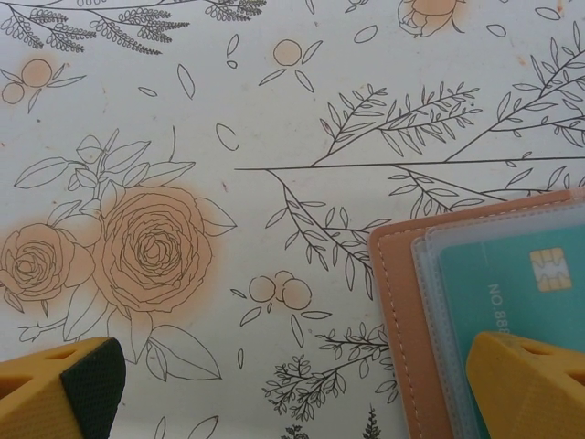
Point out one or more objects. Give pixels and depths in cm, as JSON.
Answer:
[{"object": "teal credit card", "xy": [512, 279], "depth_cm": 9.7}, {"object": "tan leather card holder", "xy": [404, 302], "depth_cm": 10.5}]

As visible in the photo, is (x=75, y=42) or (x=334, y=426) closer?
(x=334, y=426)

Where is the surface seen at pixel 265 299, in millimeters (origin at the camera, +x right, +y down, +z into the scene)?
(-7, 24, 110)

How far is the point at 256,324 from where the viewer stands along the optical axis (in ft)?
0.360

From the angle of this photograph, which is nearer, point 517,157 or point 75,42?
point 517,157

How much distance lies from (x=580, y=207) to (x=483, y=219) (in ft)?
0.086

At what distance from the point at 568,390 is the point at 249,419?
8.1cm

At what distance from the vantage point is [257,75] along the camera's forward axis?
0.118m

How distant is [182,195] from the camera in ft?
0.382

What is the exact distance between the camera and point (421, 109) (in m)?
0.111

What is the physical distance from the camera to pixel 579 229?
0.320 ft

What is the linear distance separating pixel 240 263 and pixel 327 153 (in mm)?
44

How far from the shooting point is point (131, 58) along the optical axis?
0.123 metres

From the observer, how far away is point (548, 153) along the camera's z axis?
10.5 centimetres

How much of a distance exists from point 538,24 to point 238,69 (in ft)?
0.310

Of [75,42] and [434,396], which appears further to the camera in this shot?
[75,42]

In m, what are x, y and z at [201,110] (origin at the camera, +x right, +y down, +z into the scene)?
(-0.029, -0.036, 0.119)

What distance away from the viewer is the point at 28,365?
0.075 meters
